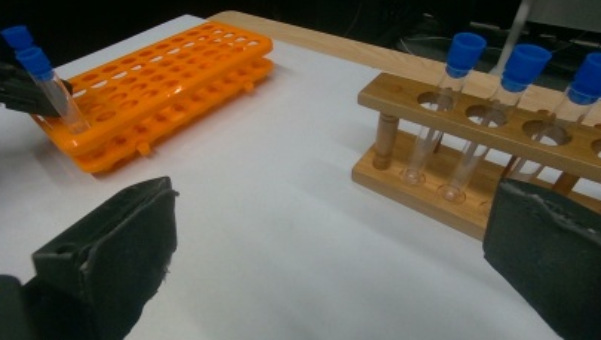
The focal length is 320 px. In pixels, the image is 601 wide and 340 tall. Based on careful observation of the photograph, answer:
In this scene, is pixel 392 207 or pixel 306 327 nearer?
pixel 306 327

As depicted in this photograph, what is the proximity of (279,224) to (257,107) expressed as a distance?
0.165m

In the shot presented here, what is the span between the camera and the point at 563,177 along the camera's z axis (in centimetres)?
21.8

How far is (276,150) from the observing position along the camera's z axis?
1.012 ft

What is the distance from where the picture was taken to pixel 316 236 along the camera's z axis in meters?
0.237

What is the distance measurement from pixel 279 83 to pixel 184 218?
8.36 inches

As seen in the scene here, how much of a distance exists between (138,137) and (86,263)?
11.16 inches

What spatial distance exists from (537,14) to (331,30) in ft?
2.843

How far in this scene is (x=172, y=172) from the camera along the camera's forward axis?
0.296 metres

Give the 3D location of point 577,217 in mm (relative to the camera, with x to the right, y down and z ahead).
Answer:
(56, 10, 65)

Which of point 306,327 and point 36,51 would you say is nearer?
point 306,327

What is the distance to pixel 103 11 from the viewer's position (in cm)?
102.8

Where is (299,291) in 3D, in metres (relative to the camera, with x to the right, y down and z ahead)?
(-0.001, 0.079, 0.208)

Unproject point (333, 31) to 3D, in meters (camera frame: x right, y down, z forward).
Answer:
(0.159, -0.674, 1.576)

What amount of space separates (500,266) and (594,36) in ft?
7.037

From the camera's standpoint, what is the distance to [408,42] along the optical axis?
1861mm

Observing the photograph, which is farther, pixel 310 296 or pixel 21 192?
pixel 21 192

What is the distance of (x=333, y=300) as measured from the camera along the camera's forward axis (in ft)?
0.664

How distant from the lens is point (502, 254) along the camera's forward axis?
0.262 feet

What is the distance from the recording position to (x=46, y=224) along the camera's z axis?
26.2 cm

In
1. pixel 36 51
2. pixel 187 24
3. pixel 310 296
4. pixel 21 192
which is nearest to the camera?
pixel 310 296

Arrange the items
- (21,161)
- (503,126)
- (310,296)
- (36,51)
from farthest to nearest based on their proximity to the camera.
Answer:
(21,161) > (36,51) > (310,296) > (503,126)

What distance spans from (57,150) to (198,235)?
21.0 cm
